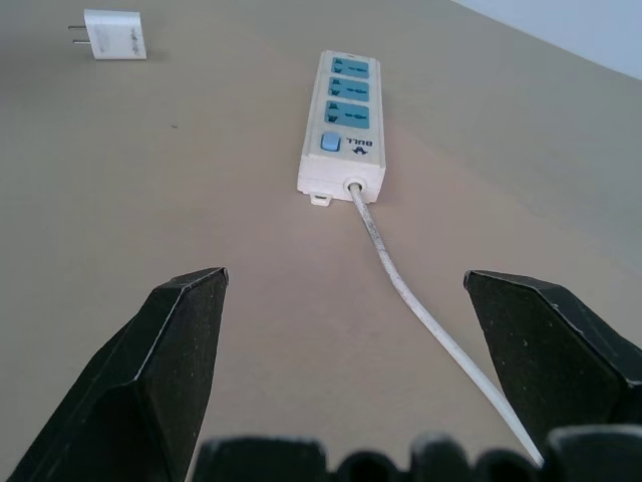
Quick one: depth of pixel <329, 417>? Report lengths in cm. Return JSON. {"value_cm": 19.1}
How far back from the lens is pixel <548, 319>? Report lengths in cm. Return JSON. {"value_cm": 7.1}
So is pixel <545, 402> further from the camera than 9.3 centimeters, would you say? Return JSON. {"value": false}
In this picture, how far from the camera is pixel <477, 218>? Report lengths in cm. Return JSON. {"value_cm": 30.5}
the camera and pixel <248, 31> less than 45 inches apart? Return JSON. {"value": true}
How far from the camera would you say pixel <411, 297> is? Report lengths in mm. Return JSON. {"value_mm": 241}
